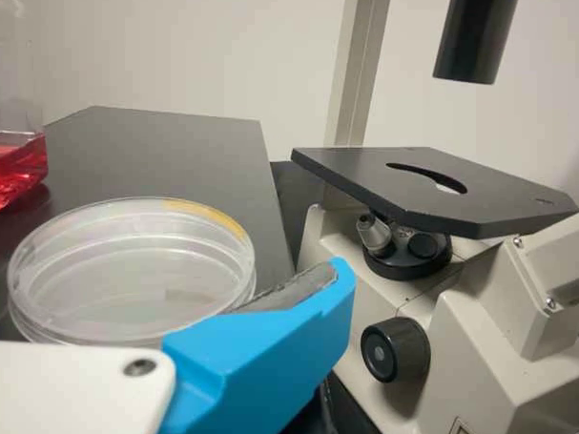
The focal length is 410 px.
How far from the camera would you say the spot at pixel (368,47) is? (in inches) 16.8 inches
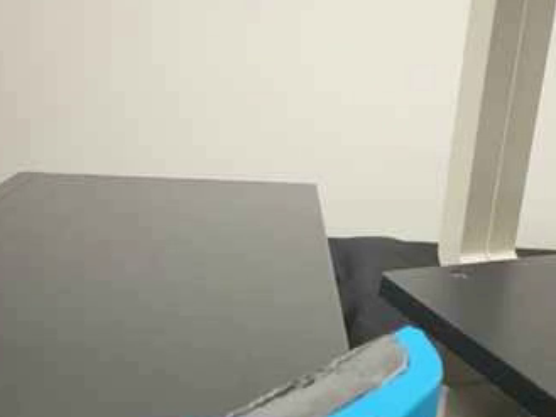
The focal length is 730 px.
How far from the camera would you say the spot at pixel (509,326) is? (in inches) 11.8 inches
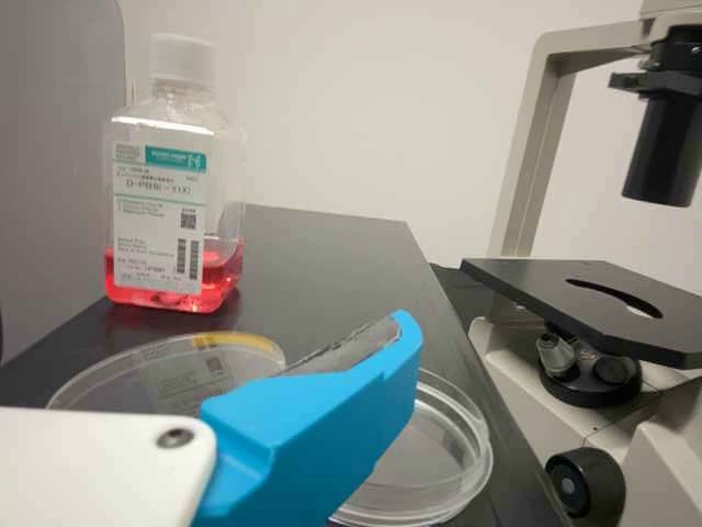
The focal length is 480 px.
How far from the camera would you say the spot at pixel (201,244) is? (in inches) 11.8 inches
